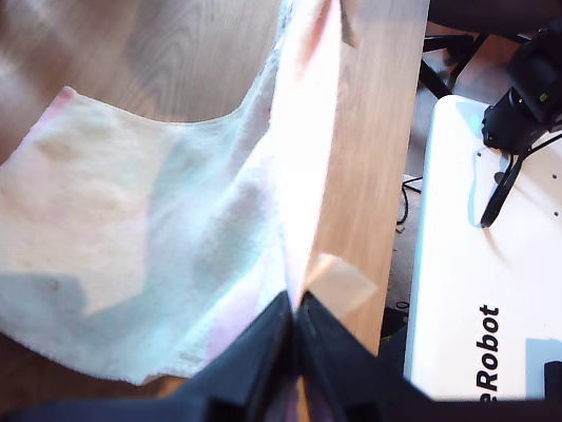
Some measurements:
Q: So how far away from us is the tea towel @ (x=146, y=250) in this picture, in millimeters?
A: 436 mm
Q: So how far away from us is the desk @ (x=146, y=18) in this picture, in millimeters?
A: 552 mm
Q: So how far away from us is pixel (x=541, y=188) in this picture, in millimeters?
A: 549 mm
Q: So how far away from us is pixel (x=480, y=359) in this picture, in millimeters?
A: 449 mm
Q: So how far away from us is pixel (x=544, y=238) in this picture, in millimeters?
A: 520 mm
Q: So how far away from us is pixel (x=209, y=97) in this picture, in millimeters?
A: 522 mm
